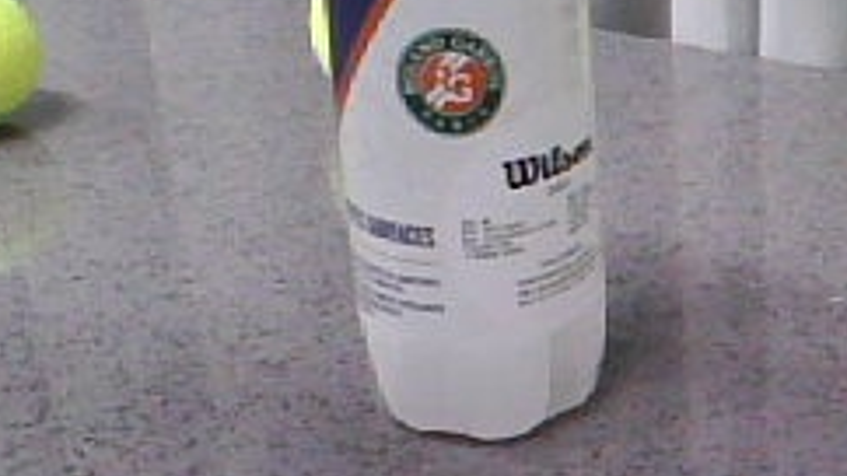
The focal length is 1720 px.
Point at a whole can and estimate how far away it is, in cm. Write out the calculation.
Location: (456, 50)
Endpoints: (331, 70), (589, 40)
Size in pixels = sqrt((589 - 331)**2 + (70 - 40)**2) = 260 px
True size ~ 6.9 cm
Depth = focal length * true size / size in pixels = 1720 * 6.9 / 260 = 45.6 cm
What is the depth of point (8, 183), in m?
0.69
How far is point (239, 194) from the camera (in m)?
0.67
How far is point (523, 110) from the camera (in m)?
0.46
